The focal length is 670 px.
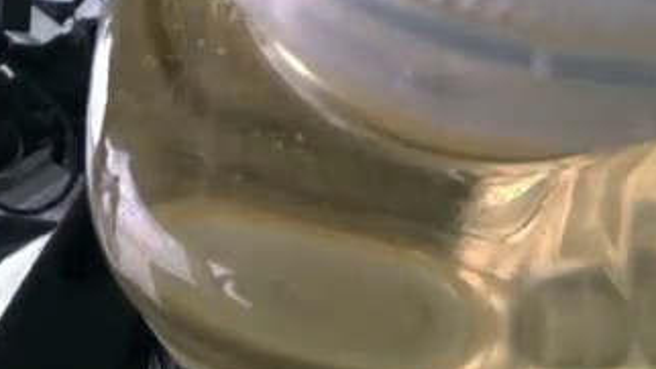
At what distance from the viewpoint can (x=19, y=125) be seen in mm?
538

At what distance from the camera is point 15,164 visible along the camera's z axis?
0.550 meters

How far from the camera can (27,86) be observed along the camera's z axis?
0.533 m

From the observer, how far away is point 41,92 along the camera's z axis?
0.537 m
